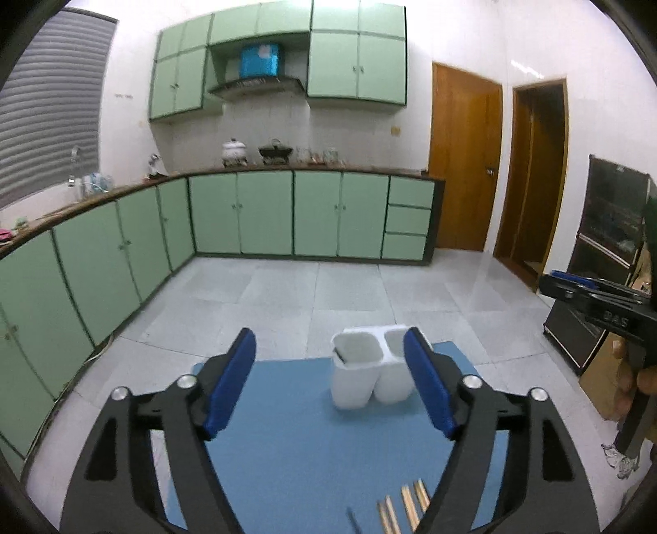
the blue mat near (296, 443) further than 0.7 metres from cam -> no
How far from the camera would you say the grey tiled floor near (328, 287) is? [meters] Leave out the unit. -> 1.75
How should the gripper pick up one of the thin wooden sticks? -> Pinch it gently around the middle
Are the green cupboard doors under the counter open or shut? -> Shut
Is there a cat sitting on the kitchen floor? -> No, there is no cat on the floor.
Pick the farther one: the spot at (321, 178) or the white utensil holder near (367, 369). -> spot at (321, 178)
